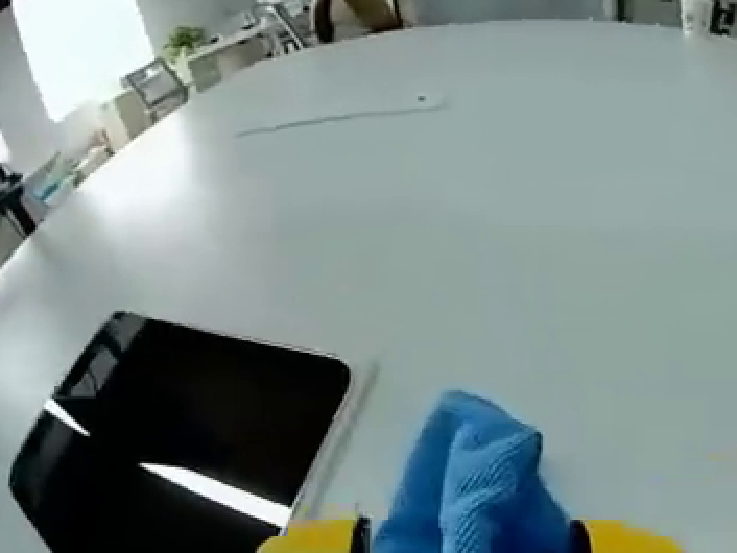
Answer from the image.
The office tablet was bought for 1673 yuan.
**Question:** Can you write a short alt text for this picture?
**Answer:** A gripper holds a blue cloth over a pale tabletop beside a dark, shiny flat device.

**Question:** The big white table @ (692, 238) nearer to the lens than pixel (456, 193)?
**Answer:** Yes.

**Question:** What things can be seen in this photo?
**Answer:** A black-screened tablet-like device, a blue cloth, yellow gripper tips, a white table, chairs and a green plant are in view.

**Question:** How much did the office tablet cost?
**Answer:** The office tablet cost 1673 yuan.

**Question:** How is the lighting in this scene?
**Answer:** Bright light comes from a window at the upper left, which looks washed out and leaves glare on the tabletop.

**Question:** Who's farther from the camera here, pixel (197, 397) or pixel (243, 59)?
**Answer:** Pixel (243, 59).

